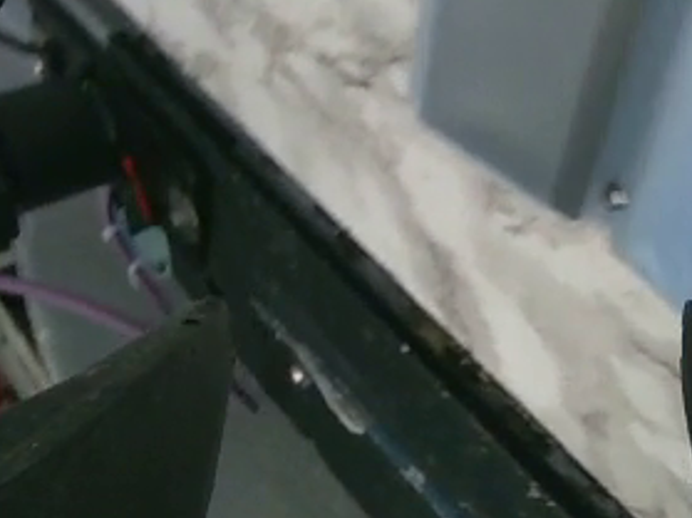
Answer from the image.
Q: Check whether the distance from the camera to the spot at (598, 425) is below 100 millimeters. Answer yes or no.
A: No.
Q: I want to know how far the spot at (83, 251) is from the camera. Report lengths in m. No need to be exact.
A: 0.74 meters.
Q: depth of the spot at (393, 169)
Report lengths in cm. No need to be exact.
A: 33 centimeters.
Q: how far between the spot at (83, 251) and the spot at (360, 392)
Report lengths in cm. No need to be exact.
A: 38 centimeters.
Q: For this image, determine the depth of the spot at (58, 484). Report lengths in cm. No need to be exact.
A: 10 centimeters.
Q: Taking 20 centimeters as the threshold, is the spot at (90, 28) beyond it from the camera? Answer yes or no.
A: Yes.
